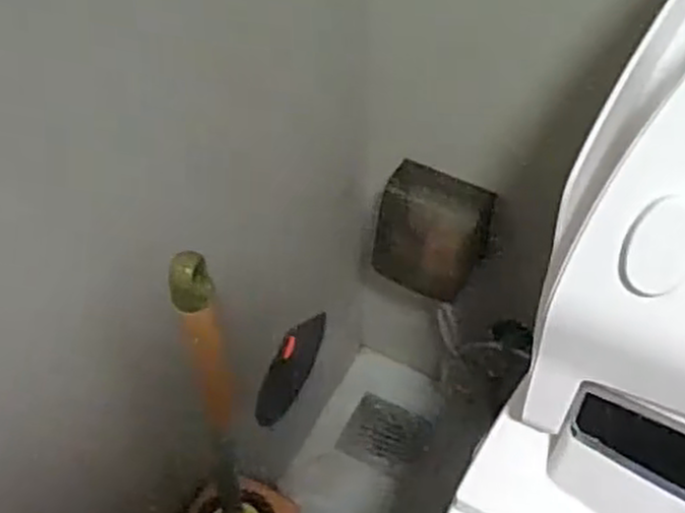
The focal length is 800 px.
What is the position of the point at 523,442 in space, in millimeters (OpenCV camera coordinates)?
(145, 149, 633)

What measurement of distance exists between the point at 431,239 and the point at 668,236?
0.383m

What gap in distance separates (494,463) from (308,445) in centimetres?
51.0

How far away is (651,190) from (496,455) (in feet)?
0.880

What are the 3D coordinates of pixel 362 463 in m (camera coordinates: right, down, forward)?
(0.028, 0.288, 1.111)

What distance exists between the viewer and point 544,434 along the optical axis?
0.630 meters

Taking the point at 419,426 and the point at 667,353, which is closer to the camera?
the point at 667,353

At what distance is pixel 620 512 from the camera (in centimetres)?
59.8

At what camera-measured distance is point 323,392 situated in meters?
1.117

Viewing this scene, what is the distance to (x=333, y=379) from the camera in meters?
1.142

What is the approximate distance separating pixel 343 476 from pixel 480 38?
2.157 ft

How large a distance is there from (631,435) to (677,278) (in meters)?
0.158

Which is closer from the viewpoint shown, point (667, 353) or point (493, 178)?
point (667, 353)

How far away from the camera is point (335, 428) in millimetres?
1119

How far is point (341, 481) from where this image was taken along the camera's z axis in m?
1.098

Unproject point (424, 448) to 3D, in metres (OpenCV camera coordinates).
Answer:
(0.116, 0.272, 1.131)

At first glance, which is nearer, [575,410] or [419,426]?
[575,410]

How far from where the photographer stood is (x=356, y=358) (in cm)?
116.0

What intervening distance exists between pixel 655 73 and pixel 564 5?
0.176 m

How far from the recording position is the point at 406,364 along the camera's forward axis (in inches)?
46.30

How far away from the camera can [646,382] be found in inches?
21.58

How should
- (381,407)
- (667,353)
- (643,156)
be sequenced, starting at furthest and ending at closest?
(381,407)
(667,353)
(643,156)

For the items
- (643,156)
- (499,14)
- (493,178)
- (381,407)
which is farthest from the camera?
(381,407)
